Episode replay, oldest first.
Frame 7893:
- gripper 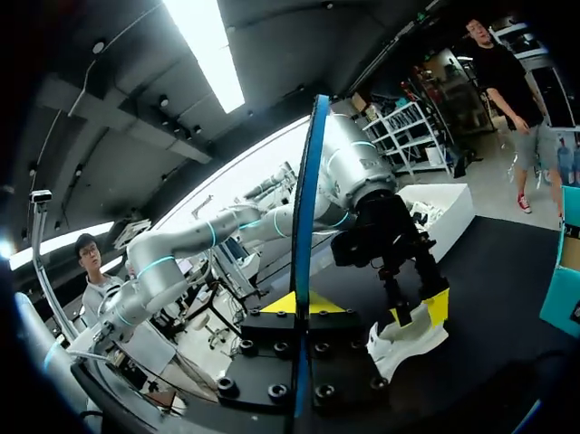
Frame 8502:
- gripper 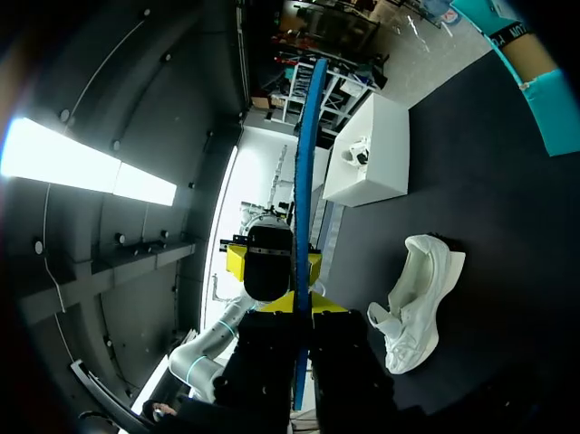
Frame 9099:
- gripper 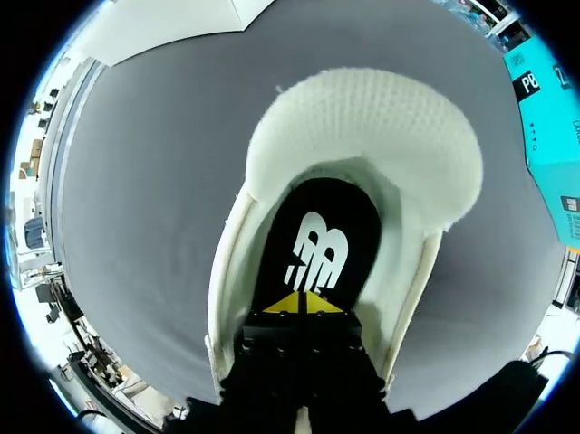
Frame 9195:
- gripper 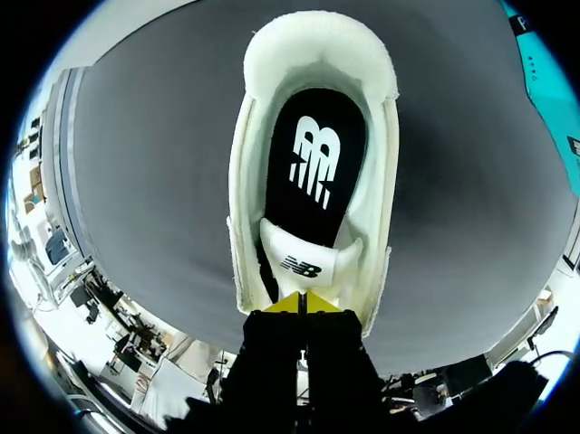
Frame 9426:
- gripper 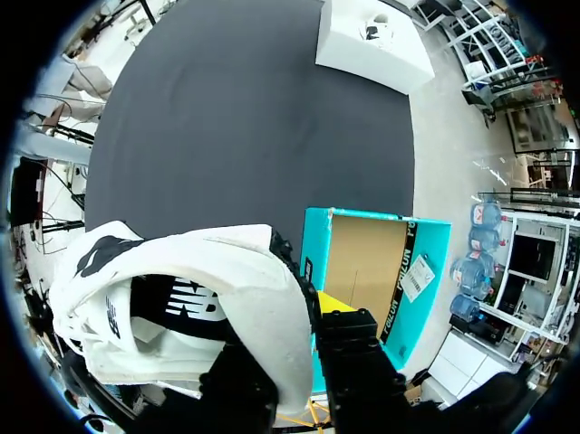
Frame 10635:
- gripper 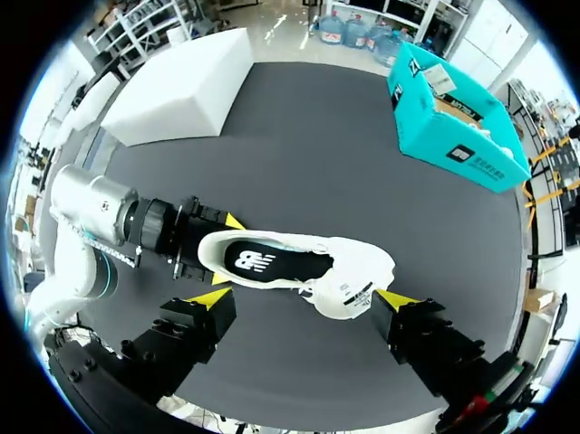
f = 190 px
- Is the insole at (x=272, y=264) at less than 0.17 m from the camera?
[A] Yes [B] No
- B
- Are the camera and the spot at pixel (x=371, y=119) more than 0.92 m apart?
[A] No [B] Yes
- A
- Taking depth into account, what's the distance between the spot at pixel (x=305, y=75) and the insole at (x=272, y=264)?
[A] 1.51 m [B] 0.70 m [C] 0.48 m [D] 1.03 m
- C
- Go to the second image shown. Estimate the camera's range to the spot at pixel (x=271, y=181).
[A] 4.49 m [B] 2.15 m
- A
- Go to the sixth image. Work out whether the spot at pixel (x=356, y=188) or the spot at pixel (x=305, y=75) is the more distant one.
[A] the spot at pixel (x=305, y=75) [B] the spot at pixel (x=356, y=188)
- A
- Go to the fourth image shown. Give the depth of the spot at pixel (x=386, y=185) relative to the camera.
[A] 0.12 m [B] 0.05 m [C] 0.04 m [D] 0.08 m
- D
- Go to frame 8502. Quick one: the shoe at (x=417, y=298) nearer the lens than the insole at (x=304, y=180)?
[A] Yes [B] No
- B
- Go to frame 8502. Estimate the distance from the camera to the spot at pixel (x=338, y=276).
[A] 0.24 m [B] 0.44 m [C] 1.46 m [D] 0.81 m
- D
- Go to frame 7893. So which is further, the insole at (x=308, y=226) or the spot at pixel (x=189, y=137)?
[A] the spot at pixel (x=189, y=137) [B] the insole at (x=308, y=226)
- A
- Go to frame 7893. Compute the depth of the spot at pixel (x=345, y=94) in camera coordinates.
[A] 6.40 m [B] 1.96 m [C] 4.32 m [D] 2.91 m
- C
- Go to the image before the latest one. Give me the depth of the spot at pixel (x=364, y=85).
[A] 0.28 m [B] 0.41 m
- B
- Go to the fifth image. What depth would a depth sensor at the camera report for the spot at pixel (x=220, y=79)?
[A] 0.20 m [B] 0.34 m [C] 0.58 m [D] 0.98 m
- B
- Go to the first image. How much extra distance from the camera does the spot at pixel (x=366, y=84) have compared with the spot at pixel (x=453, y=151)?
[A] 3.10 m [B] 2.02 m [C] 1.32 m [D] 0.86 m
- C
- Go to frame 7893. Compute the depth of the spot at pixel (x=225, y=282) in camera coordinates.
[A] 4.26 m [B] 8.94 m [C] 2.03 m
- C
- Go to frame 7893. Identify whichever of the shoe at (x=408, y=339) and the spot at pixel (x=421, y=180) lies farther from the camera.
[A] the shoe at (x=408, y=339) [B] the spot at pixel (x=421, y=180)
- B
